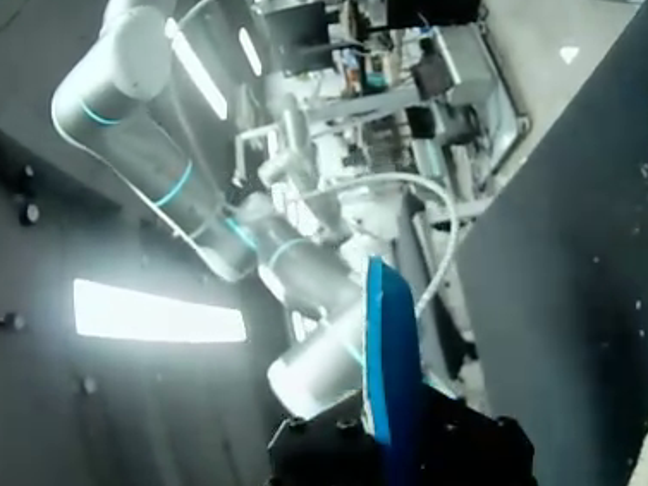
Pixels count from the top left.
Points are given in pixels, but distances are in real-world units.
Pixel <607, 316> and pixel <562, 243> sit about 0.07 metres from each other.
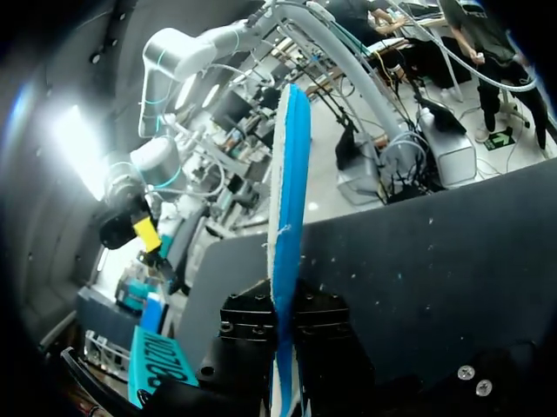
Pixel <324, 255> and pixel <204, 332> sit about 0.35 metres from each other.
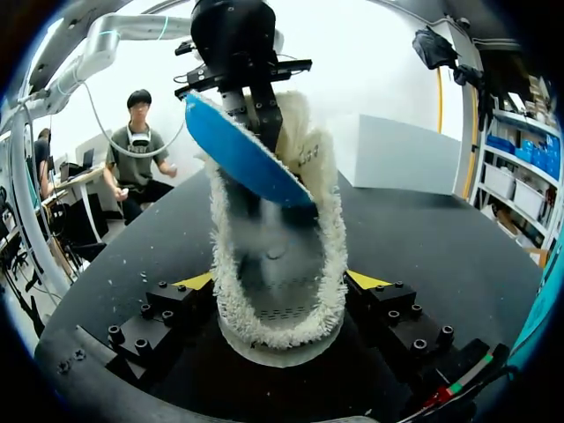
Pixel <321, 174> and pixel <285, 115> sit about 0.07 metres from each other.
